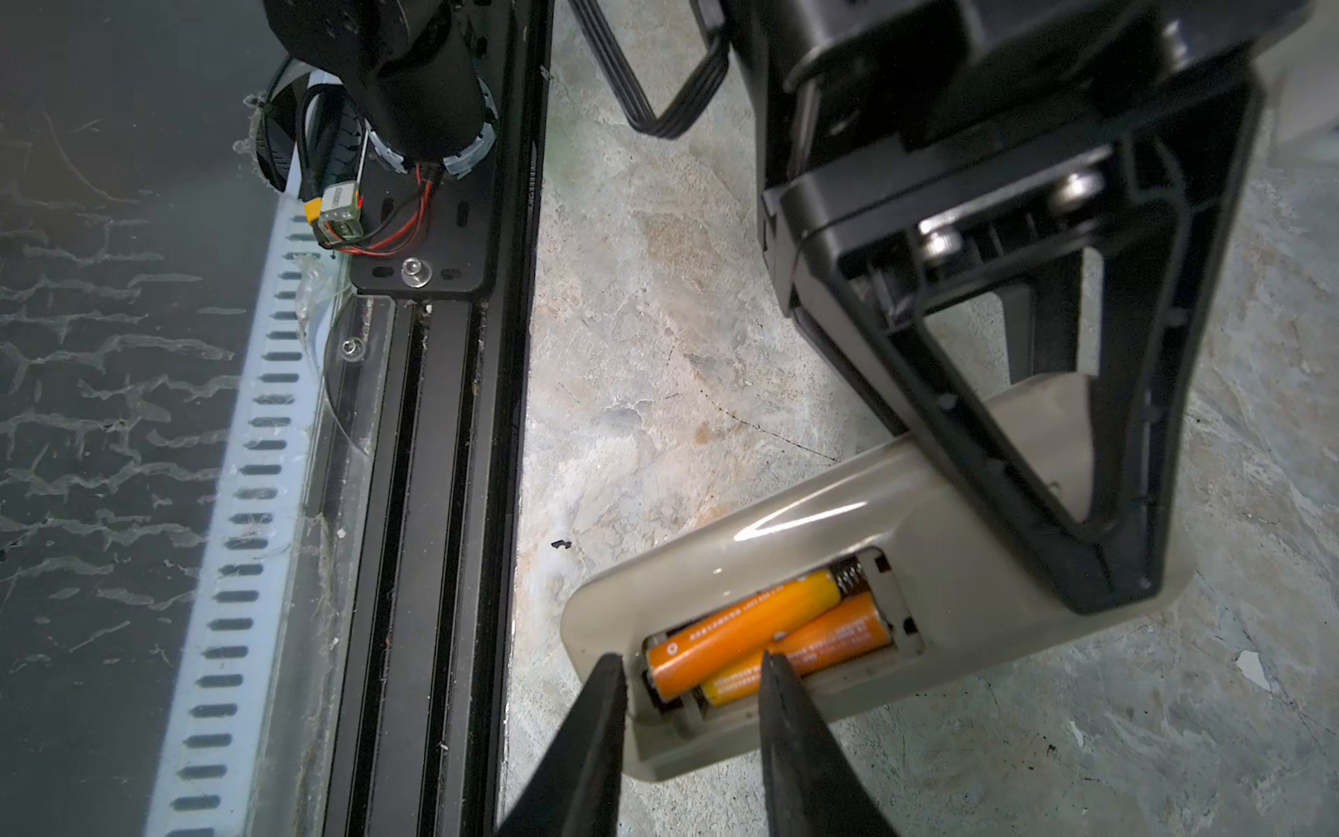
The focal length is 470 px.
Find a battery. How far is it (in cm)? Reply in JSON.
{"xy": [736, 632], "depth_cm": 10.1}
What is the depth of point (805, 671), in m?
0.102
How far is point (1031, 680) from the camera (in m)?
0.243
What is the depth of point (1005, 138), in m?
0.070
